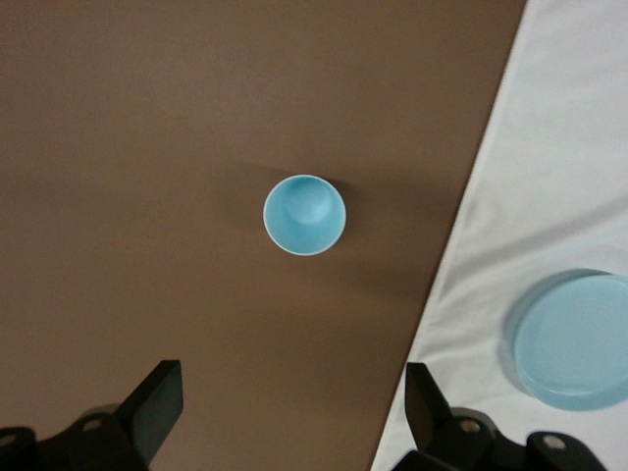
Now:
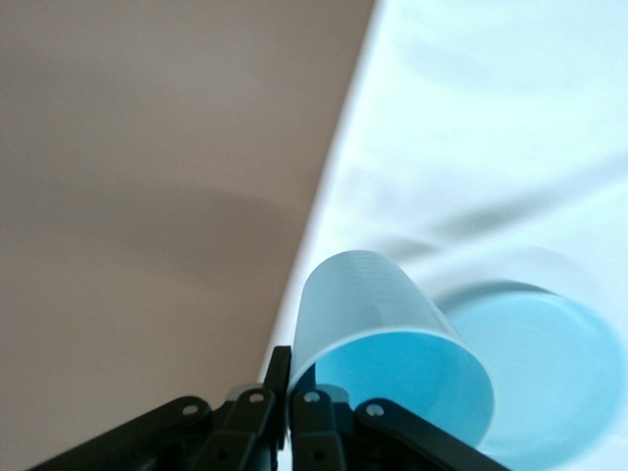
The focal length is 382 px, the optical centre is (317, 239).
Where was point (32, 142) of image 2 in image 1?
[253, 188]
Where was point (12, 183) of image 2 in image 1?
[236, 216]
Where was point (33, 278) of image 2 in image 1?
[244, 281]
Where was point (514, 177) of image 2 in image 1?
[578, 195]
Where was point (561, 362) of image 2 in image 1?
[614, 321]
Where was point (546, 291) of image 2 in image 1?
[601, 272]
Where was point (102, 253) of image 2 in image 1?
[294, 261]
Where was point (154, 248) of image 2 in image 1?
[331, 256]
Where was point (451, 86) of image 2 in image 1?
[536, 139]
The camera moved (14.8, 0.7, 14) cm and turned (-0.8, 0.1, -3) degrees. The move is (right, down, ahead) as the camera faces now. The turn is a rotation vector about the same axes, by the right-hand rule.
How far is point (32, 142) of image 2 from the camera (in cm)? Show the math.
Same point in image 1: (253, 188)
Lens distortion: small
With the camera's turn undone = (253, 188) rotated by (0.8, -0.1, 3) degrees = (255, 179)
Disparity in x = 255 - 32 = 223 px
Pixels from centre = 255 - 317 = -62 px
Depth = (focal length * move right - pixels from centre * move ahead) / disparity = (382 * 14.8 - (-62) * 14) / 223 = (5653.6 - (-868)) / 223 = 6521.6 / 223 = 29.2 cm
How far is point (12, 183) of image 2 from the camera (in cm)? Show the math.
Same point in image 1: (236, 216)
Lens distortion: small
With the camera's turn undone = (236, 216) rotated by (0.8, -0.1, 3) degrees = (237, 206)
Disparity in x = 237 - 12 = 225 px
Pixels from centre = 237 - 317 = -80 px
Depth = (focal length * move right - pixels from centre * move ahead) / disparity = (382 * 14.8 - (-80) * 14) / 225 = (5653.6 - (-1120)) / 225 = 6773.6 / 225 = 30.1 cm
